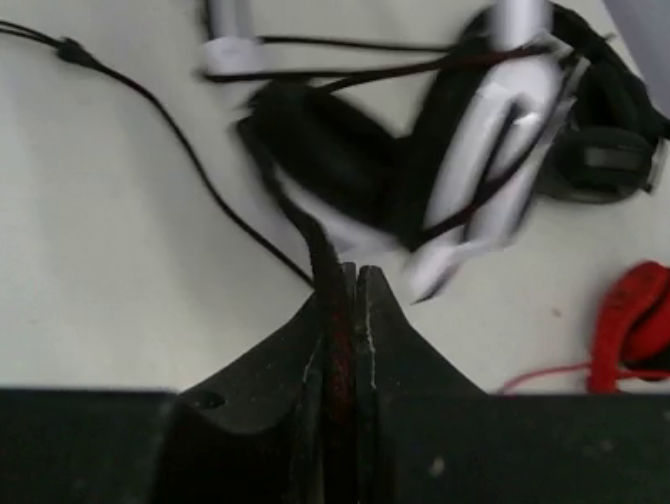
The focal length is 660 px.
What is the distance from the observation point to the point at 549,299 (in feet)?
1.683

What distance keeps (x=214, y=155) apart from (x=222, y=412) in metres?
0.400

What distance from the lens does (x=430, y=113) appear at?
0.260 m

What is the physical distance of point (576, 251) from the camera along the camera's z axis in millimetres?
533

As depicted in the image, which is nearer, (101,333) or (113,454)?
(113,454)

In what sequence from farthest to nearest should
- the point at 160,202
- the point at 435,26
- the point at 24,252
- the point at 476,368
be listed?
1. the point at 435,26
2. the point at 476,368
3. the point at 160,202
4. the point at 24,252

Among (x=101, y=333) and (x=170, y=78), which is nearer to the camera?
(x=101, y=333)

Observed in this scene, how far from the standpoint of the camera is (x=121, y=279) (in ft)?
1.370

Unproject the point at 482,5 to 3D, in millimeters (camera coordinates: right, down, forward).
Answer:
(133, -221, 570)

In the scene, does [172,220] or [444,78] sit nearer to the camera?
[444,78]

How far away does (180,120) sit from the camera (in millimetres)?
455

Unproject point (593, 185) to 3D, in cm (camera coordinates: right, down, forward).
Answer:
(20.0, -5.1, 49.2)

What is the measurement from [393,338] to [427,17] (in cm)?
50.0

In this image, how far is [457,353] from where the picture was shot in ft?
1.565

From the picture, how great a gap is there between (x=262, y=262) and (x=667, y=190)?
38.6cm

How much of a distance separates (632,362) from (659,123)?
0.193m

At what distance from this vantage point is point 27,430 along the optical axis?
0.034m

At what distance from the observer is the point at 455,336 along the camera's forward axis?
0.479 m

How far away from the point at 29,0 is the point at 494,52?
1.117ft

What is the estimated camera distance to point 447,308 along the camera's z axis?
0.483 meters

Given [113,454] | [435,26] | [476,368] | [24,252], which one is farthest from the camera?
[435,26]

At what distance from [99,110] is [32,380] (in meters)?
0.174

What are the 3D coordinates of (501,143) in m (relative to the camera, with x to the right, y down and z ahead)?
(0.066, -0.043, 0.255)
